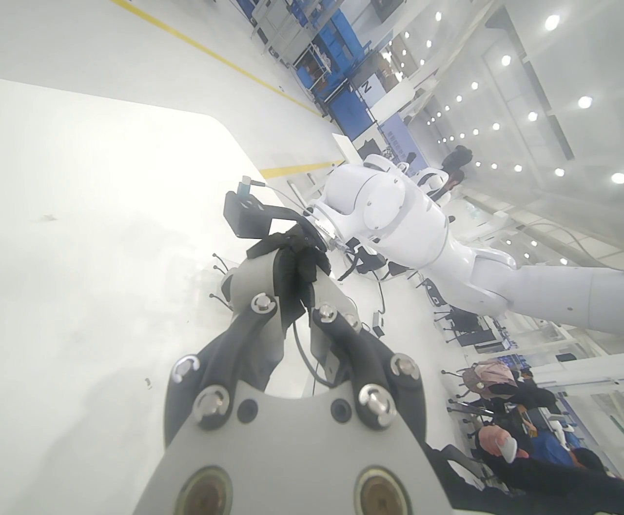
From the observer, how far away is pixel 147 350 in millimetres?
252

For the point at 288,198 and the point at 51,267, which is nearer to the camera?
the point at 51,267

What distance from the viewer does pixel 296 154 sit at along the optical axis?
295.1 centimetres

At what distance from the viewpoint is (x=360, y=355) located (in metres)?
0.07

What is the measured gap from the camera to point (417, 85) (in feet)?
16.88

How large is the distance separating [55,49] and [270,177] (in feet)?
4.57

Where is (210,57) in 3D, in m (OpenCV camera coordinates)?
(-0.942, -2.083, 2.283)

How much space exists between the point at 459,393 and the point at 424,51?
7.01m

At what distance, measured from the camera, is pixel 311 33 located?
14.663ft

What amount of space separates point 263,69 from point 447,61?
13.929 feet

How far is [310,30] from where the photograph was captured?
4.43m

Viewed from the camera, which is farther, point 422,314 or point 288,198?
point 422,314

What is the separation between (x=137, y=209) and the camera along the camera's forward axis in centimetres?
32.1

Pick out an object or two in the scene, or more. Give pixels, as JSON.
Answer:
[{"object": "held zip tie", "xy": [297, 341]}]

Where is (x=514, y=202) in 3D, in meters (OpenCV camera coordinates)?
(4.903, -1.215, 4.971)

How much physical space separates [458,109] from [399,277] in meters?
4.63

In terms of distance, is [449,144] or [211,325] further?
[449,144]

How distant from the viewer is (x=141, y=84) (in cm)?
134.4
